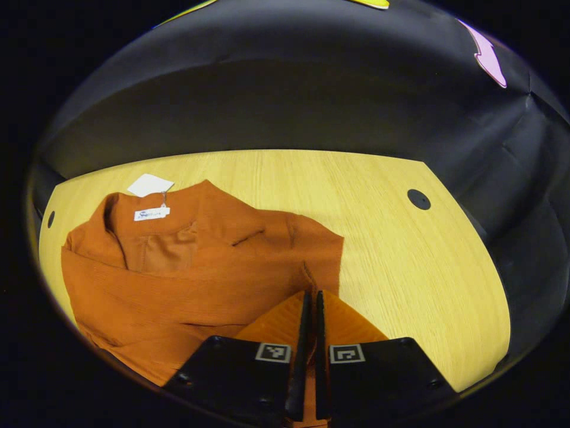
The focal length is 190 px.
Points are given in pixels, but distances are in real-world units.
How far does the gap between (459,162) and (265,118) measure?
578 mm

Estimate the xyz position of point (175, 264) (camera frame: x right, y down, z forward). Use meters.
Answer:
(-0.124, 0.060, 0.179)

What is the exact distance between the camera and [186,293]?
0.525 feet

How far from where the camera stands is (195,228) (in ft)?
0.692

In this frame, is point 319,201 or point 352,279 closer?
point 352,279

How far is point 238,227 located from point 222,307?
10.1 centimetres

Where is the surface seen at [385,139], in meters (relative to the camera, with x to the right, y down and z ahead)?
(0.199, -0.178, 0.325)

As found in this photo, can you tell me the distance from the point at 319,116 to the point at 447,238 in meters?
0.327

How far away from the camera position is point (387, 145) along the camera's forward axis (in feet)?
1.113

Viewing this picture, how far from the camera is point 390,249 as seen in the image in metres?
0.218

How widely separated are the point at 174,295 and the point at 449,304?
34.2 centimetres

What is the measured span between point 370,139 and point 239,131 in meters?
0.251

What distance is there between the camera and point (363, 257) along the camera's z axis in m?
0.209

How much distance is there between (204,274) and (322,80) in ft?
1.059

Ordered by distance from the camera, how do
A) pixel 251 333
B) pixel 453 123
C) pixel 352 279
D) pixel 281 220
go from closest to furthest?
pixel 251 333 < pixel 352 279 < pixel 281 220 < pixel 453 123

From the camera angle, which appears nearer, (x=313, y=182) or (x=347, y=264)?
(x=347, y=264)

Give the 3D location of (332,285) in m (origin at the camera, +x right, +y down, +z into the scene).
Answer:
(0.047, 0.085, 0.181)

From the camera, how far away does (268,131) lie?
0.971 feet

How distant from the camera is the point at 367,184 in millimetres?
297

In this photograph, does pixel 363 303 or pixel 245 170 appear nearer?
pixel 363 303

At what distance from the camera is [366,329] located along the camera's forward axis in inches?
3.17

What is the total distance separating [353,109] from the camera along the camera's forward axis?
26.3 centimetres

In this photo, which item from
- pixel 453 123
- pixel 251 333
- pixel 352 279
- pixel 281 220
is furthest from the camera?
pixel 453 123
